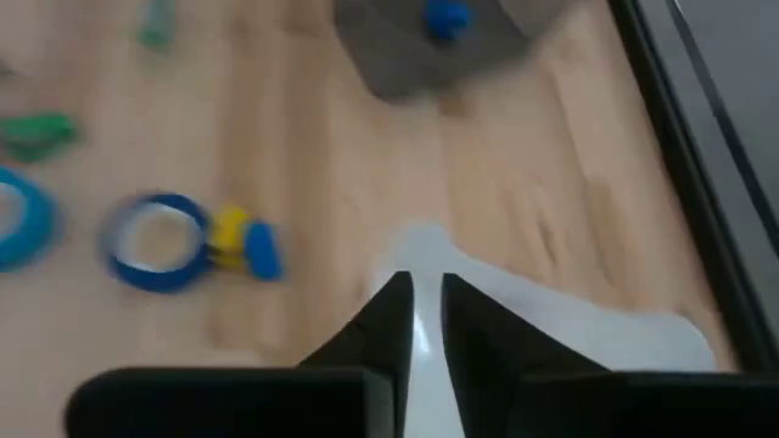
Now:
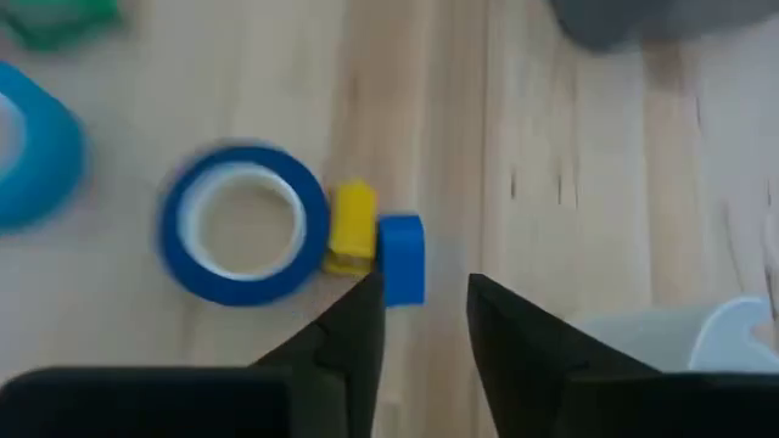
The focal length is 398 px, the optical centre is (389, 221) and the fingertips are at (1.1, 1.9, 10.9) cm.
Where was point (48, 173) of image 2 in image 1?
[38, 229]
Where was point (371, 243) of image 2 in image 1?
[243, 242]
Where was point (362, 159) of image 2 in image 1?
[239, 194]
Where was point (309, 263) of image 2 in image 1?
[201, 258]
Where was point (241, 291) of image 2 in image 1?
[160, 278]
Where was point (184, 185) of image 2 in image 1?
[118, 222]
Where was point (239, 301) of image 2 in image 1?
[161, 286]
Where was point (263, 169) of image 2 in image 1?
[167, 206]
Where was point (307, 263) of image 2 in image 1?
[200, 258]
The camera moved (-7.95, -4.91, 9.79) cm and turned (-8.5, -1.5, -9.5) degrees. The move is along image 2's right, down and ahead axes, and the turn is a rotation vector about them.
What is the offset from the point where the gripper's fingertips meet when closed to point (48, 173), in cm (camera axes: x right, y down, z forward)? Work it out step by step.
In image 1: (38, 229)
Lens distortion: small
Corrected for the turn = (38, 229) rotated by (8.5, 1.5, 9.5) degrees = (58, 113)
Parallax in y = 113 - 173 = -60 px
Pixels from centre = 113 - 221 = -108 px
Depth = (focal length × move down - pixels from centre × move ahead) / parallax = (398 × (-4.91) - (-108) × 9.79) / (-60) = (-1954.18 - (-1057.32)) / (-60) = -896.86 / (-60) = 14.9 cm
Right of the camera = (x - centre x) × depth / focal length = (48 - 389) × 14.9 / 398 = -12.8 cm
Down from the camera = (y - centre y) × depth / focal length = (173 - 221) × 14.9 / 398 = -1.8 cm
From the fingertips = (right, down, depth) - fingertips = (-12.8, -1.8, 14.9) - (1.1, 1.9, 10.9) = (-13.9, -3.7, 4.0) cm
Between the fingers? no
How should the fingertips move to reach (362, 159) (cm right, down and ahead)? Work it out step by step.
In image 1: (239, 194)
Lens distortion: small
Corrected for the turn = (239, 194) rotated by (8.5, 1.5, 9.5) degrees = (259, 110)
Parallax in x = 259 - 362 = -103 px
Pixels from centre = 259 - 389 = -130 px
Depth = (focal length × move right - pixels from centre × move ahead) / parallax = (398 × (-7.95) - (-130) × 9.79) / (-103) = (-3164.1 - (-1272.7)) / (-103) = -1891.4 / (-103) = 18.4 cm
Right of the camera = (x - centre x) × depth / focal length = (362 - 389) × 18.4 / 398 = -1.2 cm
Down from the camera = (y - centre y) × depth / focal length = (159 - 221) × 18.4 / 398 = -2.9 cm
From the fingertips = (right, down, depth) - fingertips = (-1.2, -2.9, 18.4) - (1.1, 1.9, 10.9) = (-2.3, -4.8, 7.5) cm
Between the fingers? no
